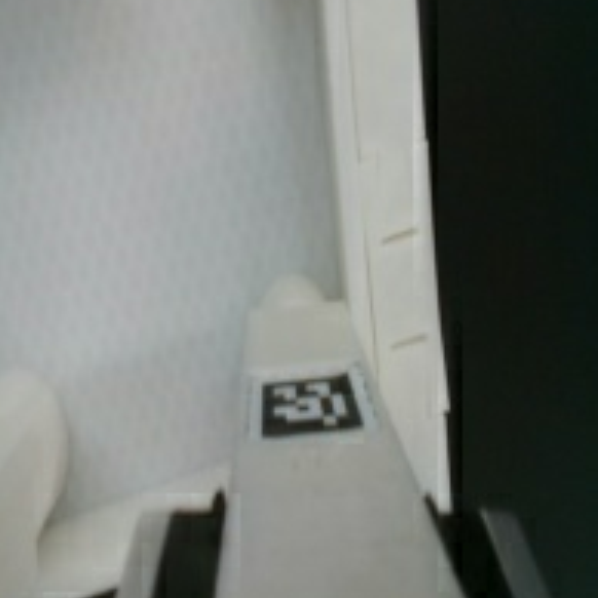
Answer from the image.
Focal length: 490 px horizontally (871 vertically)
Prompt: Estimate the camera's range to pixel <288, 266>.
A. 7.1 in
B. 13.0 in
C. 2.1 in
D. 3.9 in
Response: A

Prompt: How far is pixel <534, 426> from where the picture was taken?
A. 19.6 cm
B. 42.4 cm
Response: A

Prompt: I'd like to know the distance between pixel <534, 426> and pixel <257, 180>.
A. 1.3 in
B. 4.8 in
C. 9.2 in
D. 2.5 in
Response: B

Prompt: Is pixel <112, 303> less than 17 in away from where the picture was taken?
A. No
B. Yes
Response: B

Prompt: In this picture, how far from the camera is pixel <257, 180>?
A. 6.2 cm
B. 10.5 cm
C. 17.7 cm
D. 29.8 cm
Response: C

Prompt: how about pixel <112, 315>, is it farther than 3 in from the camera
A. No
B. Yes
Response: B

